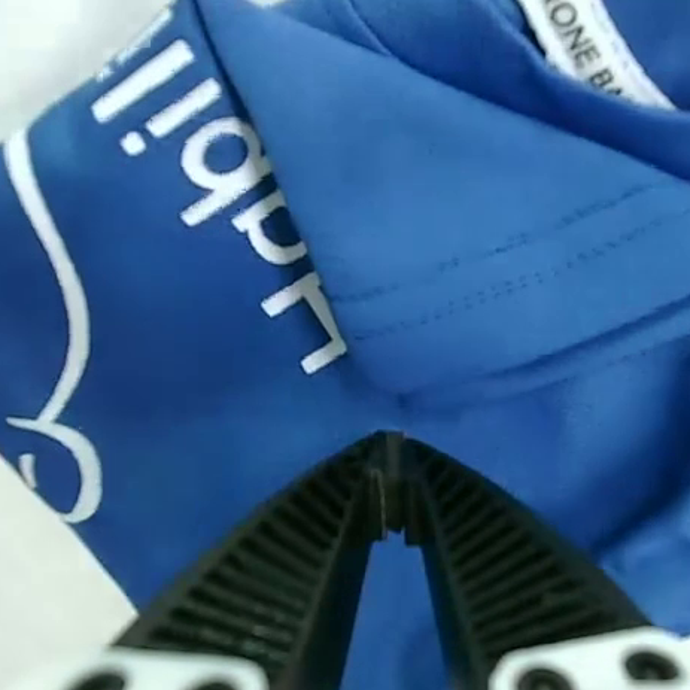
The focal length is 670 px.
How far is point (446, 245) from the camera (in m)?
0.115
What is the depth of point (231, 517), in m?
0.144
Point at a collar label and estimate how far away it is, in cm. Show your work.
Pixel: (593, 54)
Endpoints: (567, 74), (621, 37)
Apparent size = sqrt((621 - 567)**2 + (74 - 37)**2) = 65 px
Physical size ~ 1.0 cm
Depth = focal length * physical size / apparent size = 670 * 1.0 / 65 = 10.3 cm
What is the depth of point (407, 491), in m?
0.113
